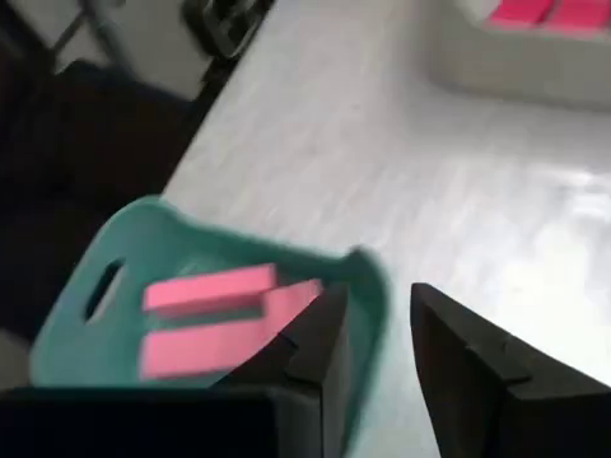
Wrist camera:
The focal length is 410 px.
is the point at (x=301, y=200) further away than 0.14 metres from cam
Yes

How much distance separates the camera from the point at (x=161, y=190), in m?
0.308 metres.

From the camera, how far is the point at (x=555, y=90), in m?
It's 0.239 metres away.

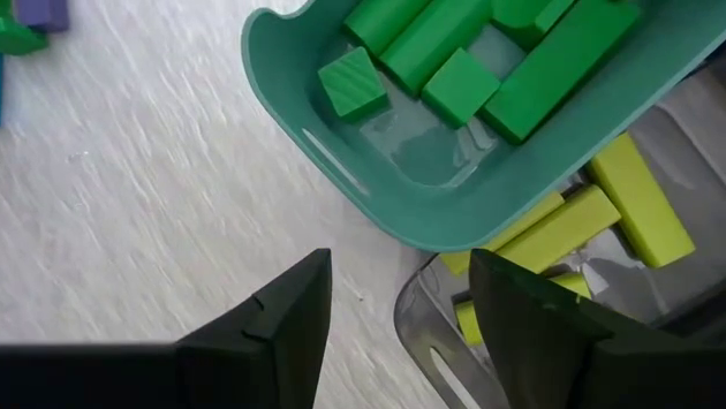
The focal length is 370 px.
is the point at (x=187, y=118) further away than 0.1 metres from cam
Yes

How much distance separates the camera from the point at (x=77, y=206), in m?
0.279 metres.

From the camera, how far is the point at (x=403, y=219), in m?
It's 0.181 metres away.

